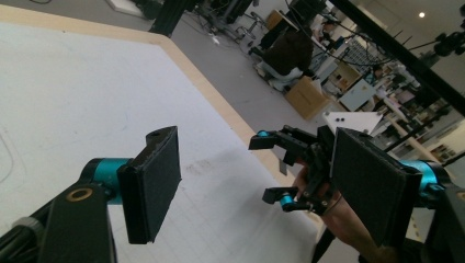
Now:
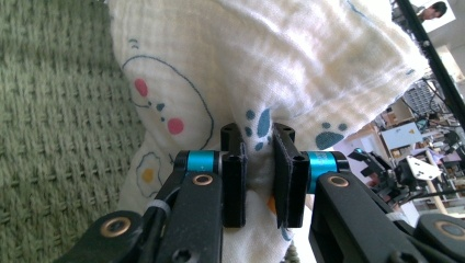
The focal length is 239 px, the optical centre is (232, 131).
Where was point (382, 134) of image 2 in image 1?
[340, 100]
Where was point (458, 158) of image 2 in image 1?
[412, 95]
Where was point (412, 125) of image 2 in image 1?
[362, 82]
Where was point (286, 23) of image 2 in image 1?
out of view
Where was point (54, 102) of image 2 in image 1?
out of view
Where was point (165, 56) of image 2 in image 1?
out of view
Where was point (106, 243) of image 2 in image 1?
on the gripper
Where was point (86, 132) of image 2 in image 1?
out of view
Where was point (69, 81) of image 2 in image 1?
out of view
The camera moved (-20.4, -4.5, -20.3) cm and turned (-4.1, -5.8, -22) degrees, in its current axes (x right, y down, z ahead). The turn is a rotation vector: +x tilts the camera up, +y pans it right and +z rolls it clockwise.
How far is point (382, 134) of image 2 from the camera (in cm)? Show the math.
Match in image 1: (340, 100)
Lens distortion: small
With the camera's turn undone = (340, 100) rotated by (4.1, 5.8, 22) degrees = (378, 131)
Disparity in x = 378 - 382 = -4 px, too small to triangulate
Depth by eye ≈ 489.8 cm
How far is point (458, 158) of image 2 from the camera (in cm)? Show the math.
Match in image 1: (412, 95)
Lens distortion: small
With the camera's turn undone = (412, 95) rotated by (4.1, 5.8, 22) degrees = (457, 156)
Disparity in y = 156 - 158 = -2 px, too small to triangulate
Depth by eye ≈ 431.0 cm
